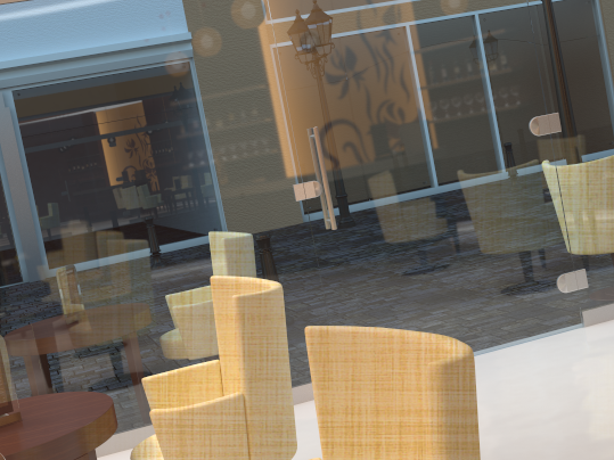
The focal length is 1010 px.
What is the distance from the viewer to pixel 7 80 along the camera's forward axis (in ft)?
17.5

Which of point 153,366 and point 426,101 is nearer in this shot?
point 153,366

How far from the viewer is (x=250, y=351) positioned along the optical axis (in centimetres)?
353

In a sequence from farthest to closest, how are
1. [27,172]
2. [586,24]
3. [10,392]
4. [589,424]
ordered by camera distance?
[586,24]
[27,172]
[589,424]
[10,392]

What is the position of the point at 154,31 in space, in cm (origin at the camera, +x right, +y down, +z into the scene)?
(-84, -110, 556)

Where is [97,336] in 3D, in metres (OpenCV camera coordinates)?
(-1.15, 0.58, 5.52)

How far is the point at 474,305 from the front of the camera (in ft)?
20.3

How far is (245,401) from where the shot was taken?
3.54m

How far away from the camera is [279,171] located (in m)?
5.79

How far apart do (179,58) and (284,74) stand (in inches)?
24.0

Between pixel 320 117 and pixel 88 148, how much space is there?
1.34 metres

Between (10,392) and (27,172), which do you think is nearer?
(10,392)

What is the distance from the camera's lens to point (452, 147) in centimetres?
610

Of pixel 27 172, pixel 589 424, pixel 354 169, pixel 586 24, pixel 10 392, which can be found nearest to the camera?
pixel 10 392

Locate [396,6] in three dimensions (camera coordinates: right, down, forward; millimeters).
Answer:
(533, -1327, 5968)

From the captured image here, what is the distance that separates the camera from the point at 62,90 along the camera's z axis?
542cm

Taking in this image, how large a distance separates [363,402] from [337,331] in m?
0.19

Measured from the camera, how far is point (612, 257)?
6446 mm

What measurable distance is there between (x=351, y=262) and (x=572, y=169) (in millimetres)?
1570

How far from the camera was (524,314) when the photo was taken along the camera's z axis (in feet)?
20.6

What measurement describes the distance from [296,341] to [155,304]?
850mm

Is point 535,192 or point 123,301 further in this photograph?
point 535,192

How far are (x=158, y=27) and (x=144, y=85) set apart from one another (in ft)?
1.10
